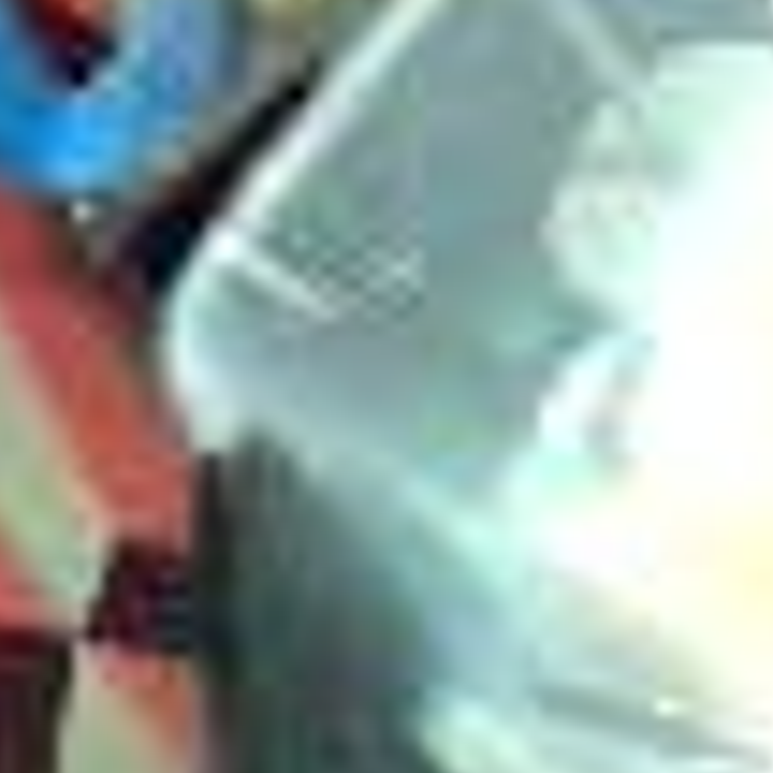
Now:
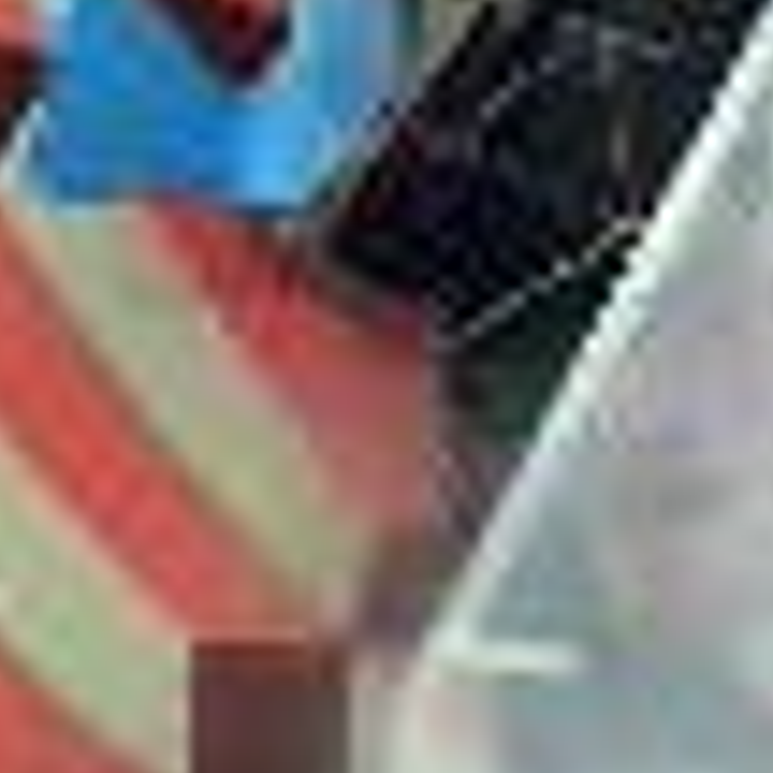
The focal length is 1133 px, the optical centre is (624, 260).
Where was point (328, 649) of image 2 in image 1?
[55, 638]
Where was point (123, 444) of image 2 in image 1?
out of view
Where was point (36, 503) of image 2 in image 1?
out of view
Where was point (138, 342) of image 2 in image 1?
out of view
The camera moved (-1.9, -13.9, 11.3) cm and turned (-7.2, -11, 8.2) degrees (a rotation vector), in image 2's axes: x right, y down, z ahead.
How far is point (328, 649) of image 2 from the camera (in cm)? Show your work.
Match in image 1: (55, 638)
Lens distortion: too large to triangulate
Depth: about 172.0 cm
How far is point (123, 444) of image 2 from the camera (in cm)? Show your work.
Match in image 1: out of view, so can't triangulate
Depth: about 168.7 cm
